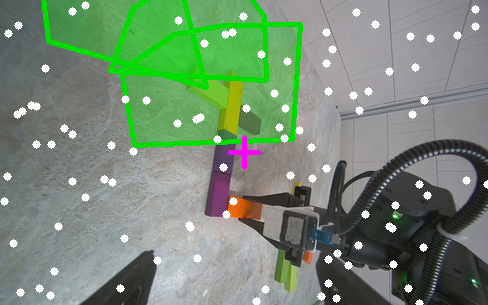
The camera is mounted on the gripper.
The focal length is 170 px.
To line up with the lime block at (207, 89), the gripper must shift left.
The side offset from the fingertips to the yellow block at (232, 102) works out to 0.8 centimeters left.
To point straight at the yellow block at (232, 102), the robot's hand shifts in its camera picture up.
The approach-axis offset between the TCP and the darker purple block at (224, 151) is 16.8 centimeters.
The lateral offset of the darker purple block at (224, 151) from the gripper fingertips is 1.9 centimeters left.
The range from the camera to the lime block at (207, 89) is 23.1 centimeters.
